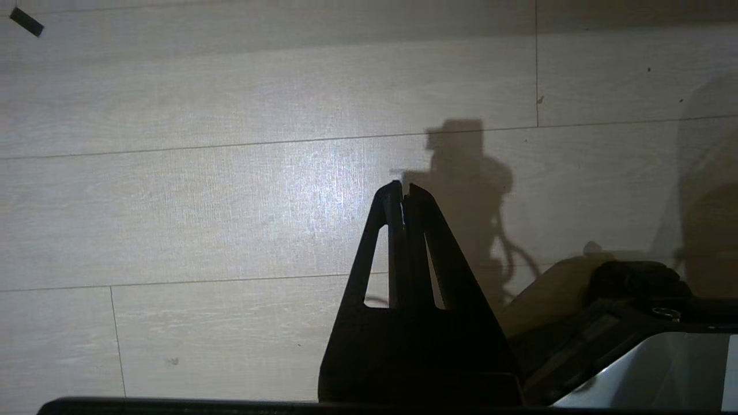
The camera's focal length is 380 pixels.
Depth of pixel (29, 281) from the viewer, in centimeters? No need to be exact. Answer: 57
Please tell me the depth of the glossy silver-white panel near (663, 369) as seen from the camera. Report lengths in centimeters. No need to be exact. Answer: 30
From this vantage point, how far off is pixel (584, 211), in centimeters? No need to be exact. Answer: 53
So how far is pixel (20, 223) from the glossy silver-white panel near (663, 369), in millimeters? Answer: 809
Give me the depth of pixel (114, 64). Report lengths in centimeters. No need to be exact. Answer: 52
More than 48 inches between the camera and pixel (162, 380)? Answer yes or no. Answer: no
